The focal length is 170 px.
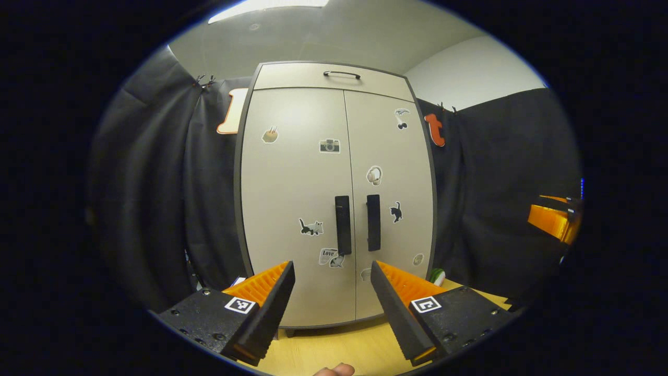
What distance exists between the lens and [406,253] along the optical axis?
36.8 cm

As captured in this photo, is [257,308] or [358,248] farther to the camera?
[358,248]

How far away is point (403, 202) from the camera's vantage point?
0.372 m

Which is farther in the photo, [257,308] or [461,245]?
[461,245]

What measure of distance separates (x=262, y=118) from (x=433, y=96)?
2118 millimetres

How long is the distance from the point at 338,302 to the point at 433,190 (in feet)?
1.348

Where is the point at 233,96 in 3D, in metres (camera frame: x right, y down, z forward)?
(-0.501, -0.539, 0.597)

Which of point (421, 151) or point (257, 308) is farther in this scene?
point (421, 151)

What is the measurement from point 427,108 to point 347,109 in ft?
2.841

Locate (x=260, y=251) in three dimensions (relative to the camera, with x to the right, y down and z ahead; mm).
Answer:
(-152, 144, 305)

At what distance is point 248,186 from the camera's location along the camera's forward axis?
0.312 m

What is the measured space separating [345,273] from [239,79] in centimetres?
110.6

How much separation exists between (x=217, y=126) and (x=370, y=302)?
967 millimetres

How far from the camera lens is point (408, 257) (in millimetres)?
369

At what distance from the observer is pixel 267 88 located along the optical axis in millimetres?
338

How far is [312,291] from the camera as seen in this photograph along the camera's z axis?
0.319 meters

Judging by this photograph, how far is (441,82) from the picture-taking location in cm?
134.1

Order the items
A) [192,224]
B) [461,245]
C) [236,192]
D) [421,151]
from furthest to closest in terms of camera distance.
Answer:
1. [461,245]
2. [192,224]
3. [421,151]
4. [236,192]

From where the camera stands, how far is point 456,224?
2.861ft

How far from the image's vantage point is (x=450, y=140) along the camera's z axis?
0.874 m

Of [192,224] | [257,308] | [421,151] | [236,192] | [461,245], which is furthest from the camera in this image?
[461,245]

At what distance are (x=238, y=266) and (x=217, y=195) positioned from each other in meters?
0.386

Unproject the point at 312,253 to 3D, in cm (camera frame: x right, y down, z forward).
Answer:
(-4.3, 14.7, 32.5)
